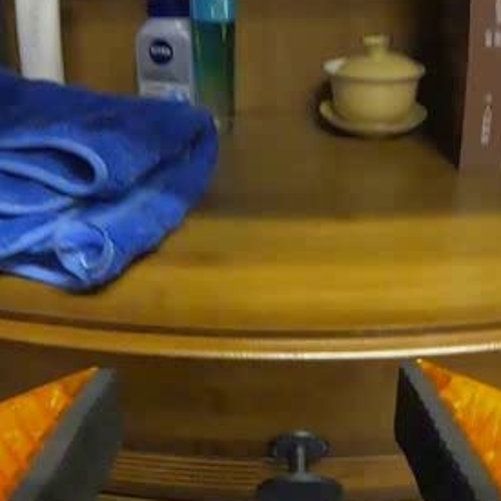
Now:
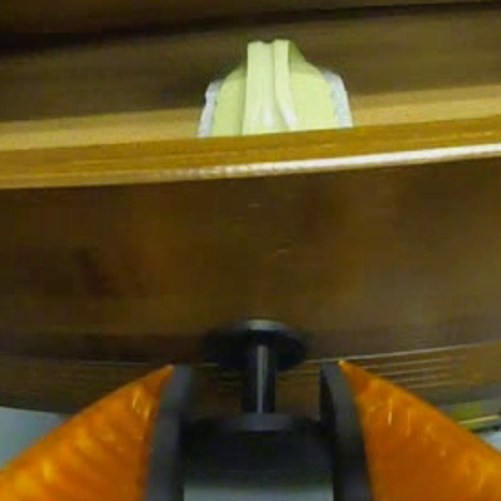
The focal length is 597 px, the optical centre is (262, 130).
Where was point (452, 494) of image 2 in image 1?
on the gripper
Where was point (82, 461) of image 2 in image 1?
on the gripper
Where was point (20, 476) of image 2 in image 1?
on the gripper
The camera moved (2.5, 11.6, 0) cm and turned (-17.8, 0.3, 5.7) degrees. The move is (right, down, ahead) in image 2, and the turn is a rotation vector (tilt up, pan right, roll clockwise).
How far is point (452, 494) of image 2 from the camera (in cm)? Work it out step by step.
Match in image 1: it moves with the camera, so can't triangulate
Estimated depth ≈ 7.7 cm
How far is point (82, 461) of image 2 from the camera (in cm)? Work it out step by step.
Match in image 1: it moves with the camera, so can't triangulate
Estimated depth ≈ 9.0 cm
